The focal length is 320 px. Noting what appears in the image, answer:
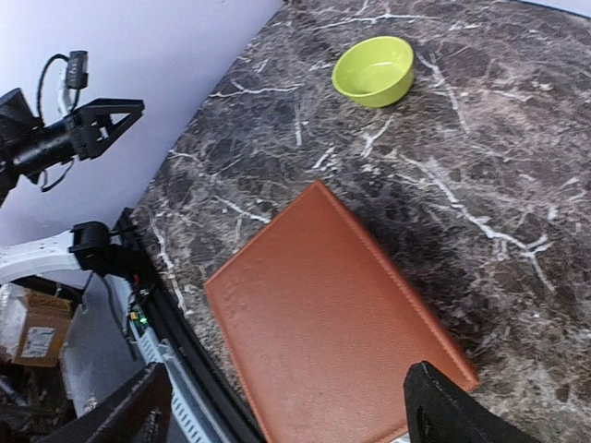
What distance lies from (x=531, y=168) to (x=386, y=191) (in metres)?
0.170

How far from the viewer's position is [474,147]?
0.305 metres

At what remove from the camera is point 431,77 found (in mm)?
366

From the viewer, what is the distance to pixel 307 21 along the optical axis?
0.586 m

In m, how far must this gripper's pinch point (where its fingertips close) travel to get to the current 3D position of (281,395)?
0.172

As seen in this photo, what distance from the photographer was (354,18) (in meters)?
0.503

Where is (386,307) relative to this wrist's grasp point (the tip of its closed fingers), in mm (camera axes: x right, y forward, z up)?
(73, 127, -11)

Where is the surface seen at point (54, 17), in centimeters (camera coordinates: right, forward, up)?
(-48.3, 43.8, 42.5)

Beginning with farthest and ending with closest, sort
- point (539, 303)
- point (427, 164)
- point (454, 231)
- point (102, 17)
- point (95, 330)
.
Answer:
point (95, 330), point (102, 17), point (427, 164), point (454, 231), point (539, 303)

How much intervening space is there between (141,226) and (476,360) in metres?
0.663

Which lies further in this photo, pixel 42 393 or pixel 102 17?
pixel 42 393

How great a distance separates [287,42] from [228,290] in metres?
0.532

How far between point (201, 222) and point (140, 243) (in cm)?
20.4

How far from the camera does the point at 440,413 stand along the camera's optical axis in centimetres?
6.7

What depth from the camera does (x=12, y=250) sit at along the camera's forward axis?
43.5 cm

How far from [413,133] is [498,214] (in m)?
0.146

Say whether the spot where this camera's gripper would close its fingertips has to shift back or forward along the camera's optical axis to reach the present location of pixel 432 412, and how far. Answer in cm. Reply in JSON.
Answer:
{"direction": "back", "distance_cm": 2.3}

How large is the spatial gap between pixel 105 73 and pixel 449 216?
2.334 feet

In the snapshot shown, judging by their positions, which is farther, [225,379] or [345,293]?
[225,379]

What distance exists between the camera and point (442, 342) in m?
0.189

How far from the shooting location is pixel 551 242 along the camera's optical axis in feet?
0.744

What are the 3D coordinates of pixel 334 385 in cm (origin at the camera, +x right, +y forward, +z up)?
(3.6, 21.8, -12.4)

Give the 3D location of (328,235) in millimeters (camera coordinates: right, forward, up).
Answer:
(36, 272, -12)

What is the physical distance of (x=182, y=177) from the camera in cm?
62.5

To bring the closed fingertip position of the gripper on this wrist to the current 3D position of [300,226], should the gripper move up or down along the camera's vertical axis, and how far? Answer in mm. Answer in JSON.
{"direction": "up", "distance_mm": 48}

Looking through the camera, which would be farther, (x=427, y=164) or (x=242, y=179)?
(x=242, y=179)

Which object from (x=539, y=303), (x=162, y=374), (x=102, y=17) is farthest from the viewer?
(x=102, y=17)
